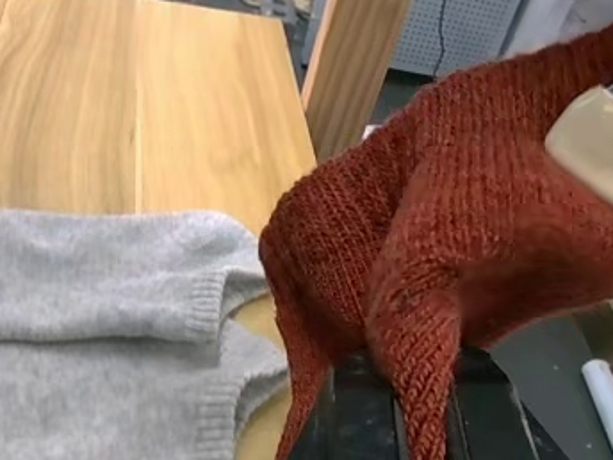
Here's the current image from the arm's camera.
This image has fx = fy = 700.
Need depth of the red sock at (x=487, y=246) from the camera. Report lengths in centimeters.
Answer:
The camera is 8.1 centimeters from the red sock at (x=487, y=246).
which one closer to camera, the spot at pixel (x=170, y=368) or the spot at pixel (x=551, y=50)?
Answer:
The spot at pixel (x=551, y=50) is closer to the camera.
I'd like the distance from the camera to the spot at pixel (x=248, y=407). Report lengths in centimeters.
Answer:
Roughly 28.7 centimeters from the viewpoint.
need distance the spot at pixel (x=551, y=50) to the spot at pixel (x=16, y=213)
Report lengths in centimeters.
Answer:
Close to 29.0 centimeters.
